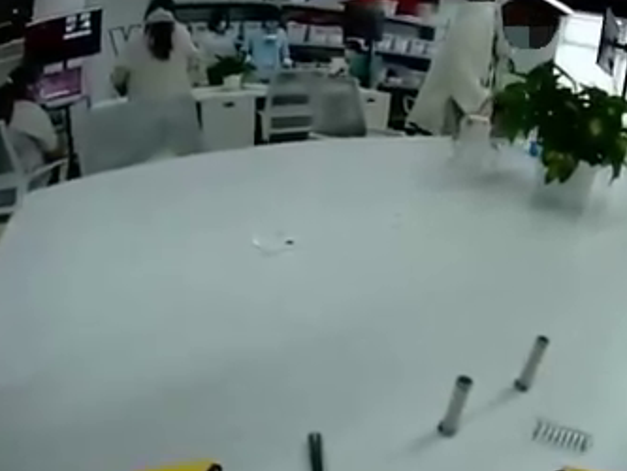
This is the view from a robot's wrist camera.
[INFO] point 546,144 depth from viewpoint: 740 millimetres
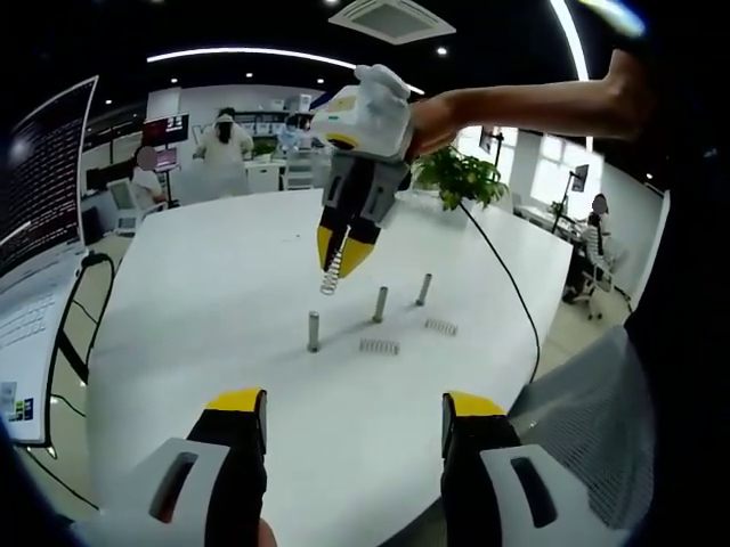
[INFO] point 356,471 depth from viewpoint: 173 millimetres
